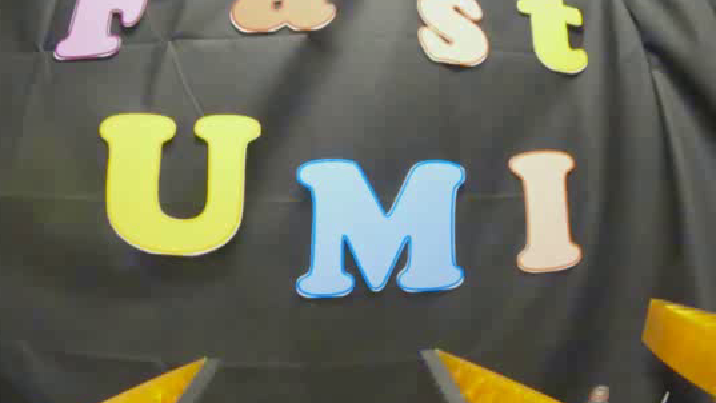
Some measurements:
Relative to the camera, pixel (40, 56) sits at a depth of 78.7 centimeters.
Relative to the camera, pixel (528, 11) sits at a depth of 96.5 centimeters.
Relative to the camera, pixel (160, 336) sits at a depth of 80.5 centimeters.
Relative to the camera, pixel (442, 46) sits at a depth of 93.4 centimeters.
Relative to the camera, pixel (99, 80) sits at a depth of 81.8 centimeters.
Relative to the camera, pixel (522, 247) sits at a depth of 91.6 centimeters.
